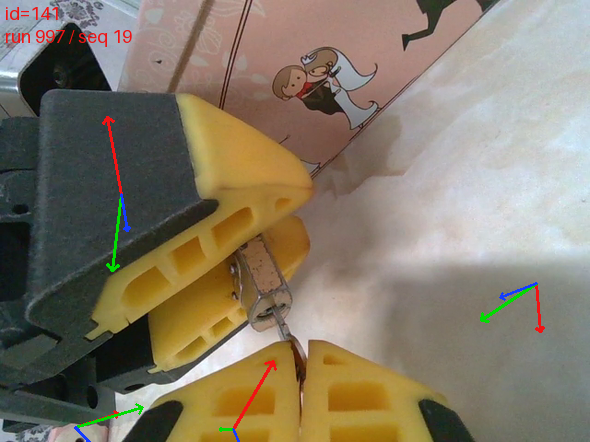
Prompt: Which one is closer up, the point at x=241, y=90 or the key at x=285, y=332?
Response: Looks like the key at x=285, y=332.

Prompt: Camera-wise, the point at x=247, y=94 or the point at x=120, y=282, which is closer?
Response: The point at x=120, y=282.

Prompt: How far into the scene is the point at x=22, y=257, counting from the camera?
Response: The point at x=22, y=257 sits about 7.5 cm away.

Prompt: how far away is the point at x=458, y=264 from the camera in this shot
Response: 9.1 cm from the camera.

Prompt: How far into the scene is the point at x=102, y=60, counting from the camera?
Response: 63.3 cm or so.

